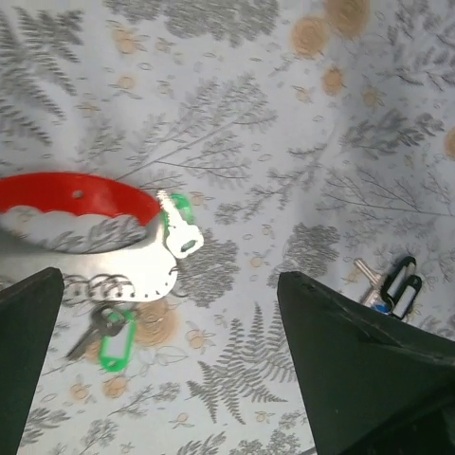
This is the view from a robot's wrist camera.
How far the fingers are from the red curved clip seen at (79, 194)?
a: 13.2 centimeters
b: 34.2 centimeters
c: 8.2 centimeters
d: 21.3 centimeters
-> a
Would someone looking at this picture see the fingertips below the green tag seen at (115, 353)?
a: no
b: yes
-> a
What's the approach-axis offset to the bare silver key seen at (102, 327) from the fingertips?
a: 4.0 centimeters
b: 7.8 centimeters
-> a
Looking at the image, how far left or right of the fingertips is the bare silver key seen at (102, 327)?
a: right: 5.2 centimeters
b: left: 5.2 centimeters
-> b
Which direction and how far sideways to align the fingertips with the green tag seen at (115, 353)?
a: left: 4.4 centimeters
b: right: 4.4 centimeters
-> a
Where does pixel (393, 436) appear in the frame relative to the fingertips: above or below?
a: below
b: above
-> a
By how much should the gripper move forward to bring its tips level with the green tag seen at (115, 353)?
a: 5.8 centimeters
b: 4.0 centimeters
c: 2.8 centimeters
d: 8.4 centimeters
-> c
